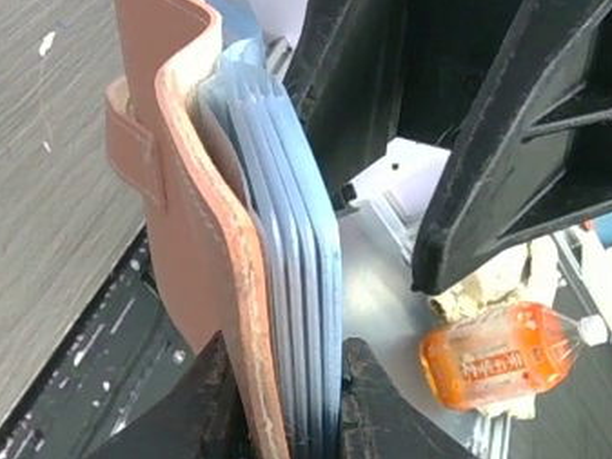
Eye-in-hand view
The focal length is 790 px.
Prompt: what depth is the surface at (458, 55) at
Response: ~20.1 cm

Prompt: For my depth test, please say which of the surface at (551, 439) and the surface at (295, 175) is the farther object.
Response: the surface at (551, 439)

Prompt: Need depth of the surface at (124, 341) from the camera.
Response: ~57.0 cm

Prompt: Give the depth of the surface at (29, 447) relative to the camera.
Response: ~48.0 cm

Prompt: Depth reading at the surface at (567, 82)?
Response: ~16.6 cm

